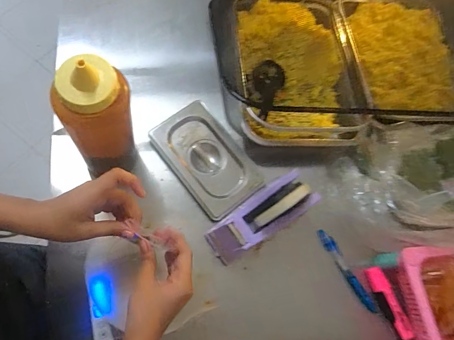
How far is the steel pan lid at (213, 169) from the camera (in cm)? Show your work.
Opposite edges: (170, 116), (240, 204)
Actual span parallel to the image plane ≈ 17.8 cm
Apparent span = √((240 − 170)² + (204 − 116)²) = 112 px
Focal length ≈ 330 px
Distance from the camera = focal length × actual span / apparent span = 330 × 17.8 / 112 = 52.4 cm
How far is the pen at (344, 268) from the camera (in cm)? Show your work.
Opposite edges: (319, 229), (374, 314)
Actual span parallel to the image plane ≈ 15.2 cm
Apparent span = √((374 − 319)² + (314 − 229)²) = 101 px
Distance from the camera = focal length × actual span / apparent span = 330 × 15.2 / 101 = 49.7 cm
